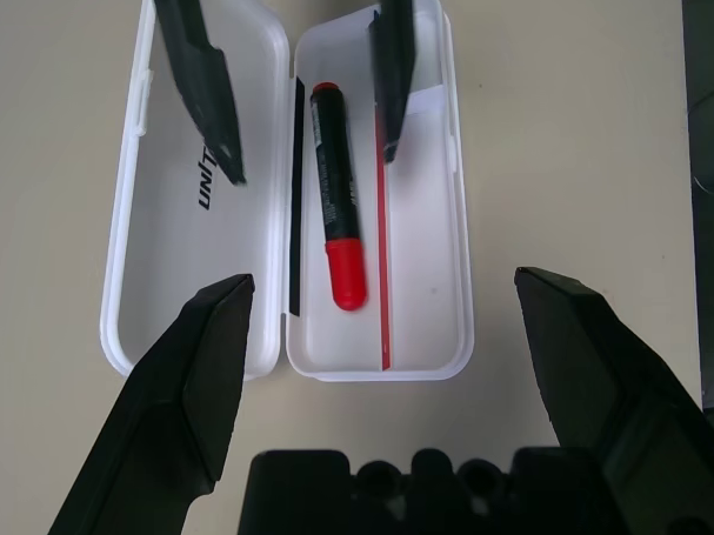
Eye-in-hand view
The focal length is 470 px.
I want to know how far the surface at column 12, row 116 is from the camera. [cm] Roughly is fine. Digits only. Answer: 38
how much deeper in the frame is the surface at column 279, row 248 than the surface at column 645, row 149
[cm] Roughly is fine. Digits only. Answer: 4
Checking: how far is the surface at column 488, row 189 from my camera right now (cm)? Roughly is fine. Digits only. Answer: 22
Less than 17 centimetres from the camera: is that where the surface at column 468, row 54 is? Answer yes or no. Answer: No.
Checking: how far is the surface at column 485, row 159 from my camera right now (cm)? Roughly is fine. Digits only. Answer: 22
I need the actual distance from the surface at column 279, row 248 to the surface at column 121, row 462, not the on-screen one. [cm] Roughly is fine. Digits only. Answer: 17
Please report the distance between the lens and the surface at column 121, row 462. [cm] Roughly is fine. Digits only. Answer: 7
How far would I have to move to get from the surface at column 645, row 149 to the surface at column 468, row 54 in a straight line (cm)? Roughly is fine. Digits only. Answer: 10
